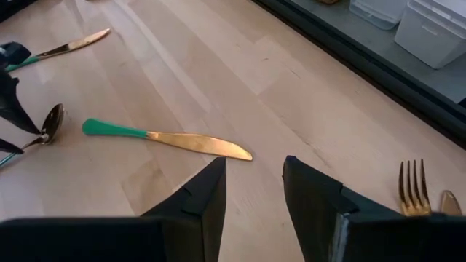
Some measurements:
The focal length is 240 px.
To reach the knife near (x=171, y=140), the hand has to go left.
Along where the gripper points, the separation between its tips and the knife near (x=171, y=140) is 0.160 m.
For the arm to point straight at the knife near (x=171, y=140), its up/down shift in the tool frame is 0.052 m down.
